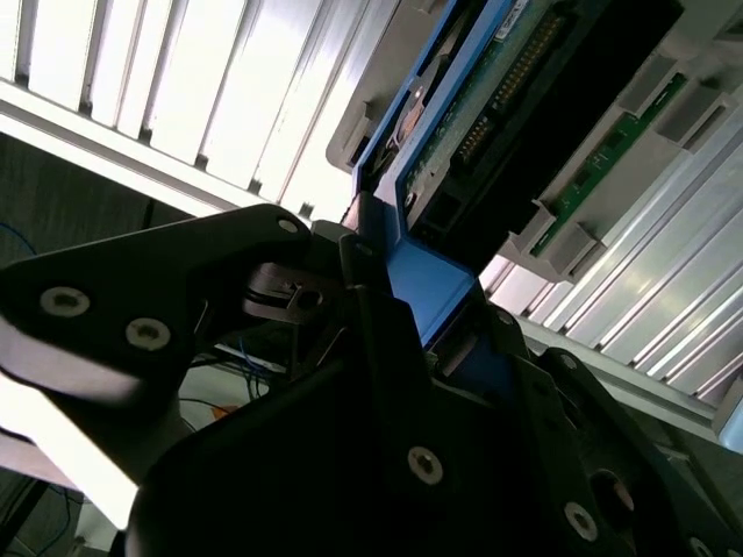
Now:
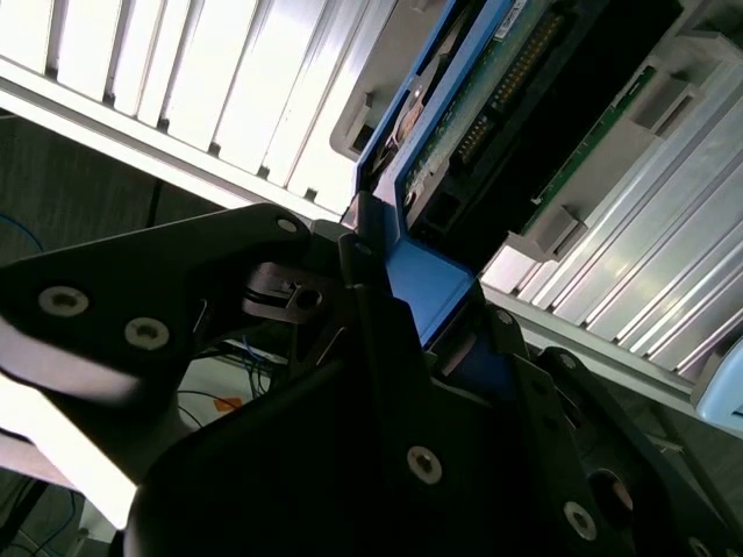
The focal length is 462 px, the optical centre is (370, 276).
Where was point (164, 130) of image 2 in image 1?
[146, 142]
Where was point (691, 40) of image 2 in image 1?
[724, 44]
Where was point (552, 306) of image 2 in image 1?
[565, 328]
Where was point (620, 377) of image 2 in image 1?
[636, 401]
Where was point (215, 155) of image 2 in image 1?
[202, 168]
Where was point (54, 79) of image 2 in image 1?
[25, 87]
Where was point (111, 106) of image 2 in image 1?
[87, 116]
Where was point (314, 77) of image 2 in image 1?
[309, 84]
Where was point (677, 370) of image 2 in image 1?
[697, 394]
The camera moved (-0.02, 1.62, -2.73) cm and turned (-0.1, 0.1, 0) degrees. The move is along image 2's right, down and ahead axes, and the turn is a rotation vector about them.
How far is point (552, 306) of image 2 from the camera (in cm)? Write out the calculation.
Match in image 1: (565, 328)
Lens distortion: small
With the camera's turn undone = (565, 328) rotated by (0.1, -0.1, 0) degrees = (564, 327)
Disparity in y = 327 - 306 = 21 px
Pixels from centre = 327 - 276 = 51 px
Depth = (focal length * move down - pixels from centre * move ahead) / disparity = (462 * 1.62 - 51 * (-2.73)) / 21 = (748.44 - (-139.23)) / 21 = 887.67 / 21 = 42.3 cm
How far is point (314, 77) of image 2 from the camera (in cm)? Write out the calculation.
Match in image 1: (309, 84)
Lens distortion: small
With the camera's turn undone = (309, 84) rotated by (0.1, -0.1, 0) degrees = (308, 83)
Disparity in x = 308 - 314 = -6 px, too small to triangulate
Depth by eye ≈ 31.9 cm
